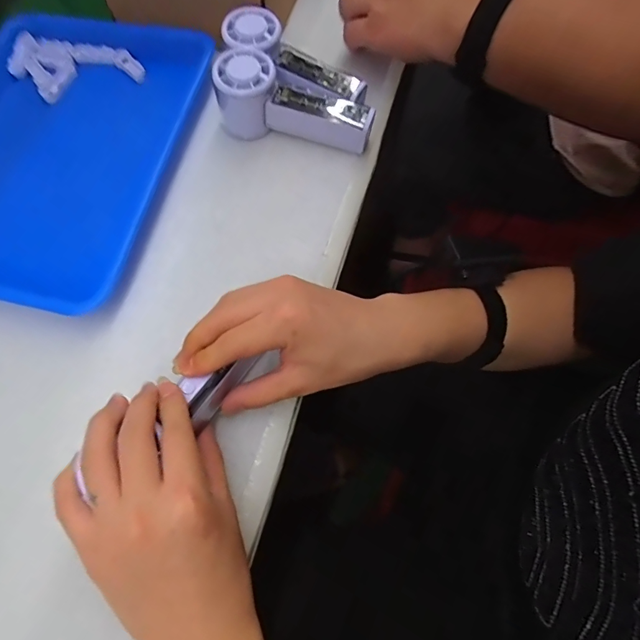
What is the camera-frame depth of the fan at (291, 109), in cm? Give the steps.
Edge pixels: (214, 91), (373, 111)
Physical span across the view ≈ 15.3 cm
Apparent span = √((373 - 214)² + (111 - 91)²) = 160 px
Focal length ≈ 410 px
Depth = focal length · physical span / apparent span = 410 · 15.3 / 160 = 39.2 cm
